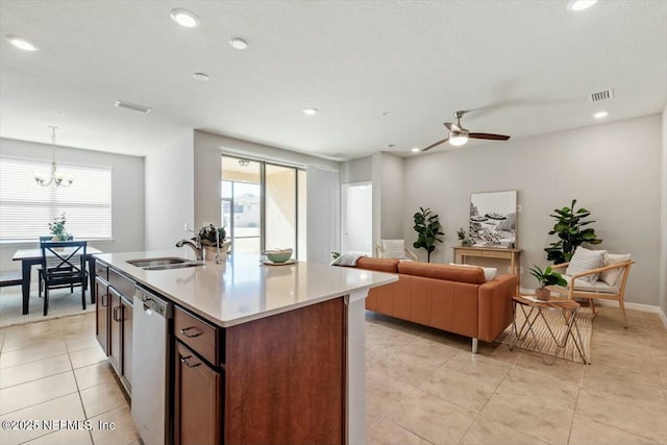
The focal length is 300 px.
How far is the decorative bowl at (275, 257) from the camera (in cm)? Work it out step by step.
Opposite edges: (262, 254), (292, 253)
Actual size ≈ 23.7 cm
Apparent size = √((292 − 262)² + (254 − 253)²) = 30 px
Distance from the camera = focal length × actual size ÷ apparent size = 300 × 23.7 ÷ 30 = 237.0 cm
